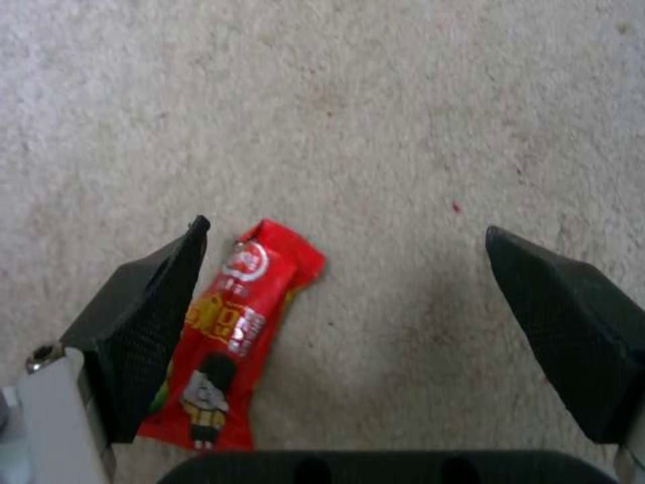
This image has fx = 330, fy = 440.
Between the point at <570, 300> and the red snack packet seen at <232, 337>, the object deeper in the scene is the red snack packet seen at <232, 337>.
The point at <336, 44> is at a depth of 15.3 cm.
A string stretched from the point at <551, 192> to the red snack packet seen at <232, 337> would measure 13.1 cm.
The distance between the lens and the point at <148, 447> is 11.3 cm.
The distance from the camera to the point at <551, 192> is 13.2 cm.
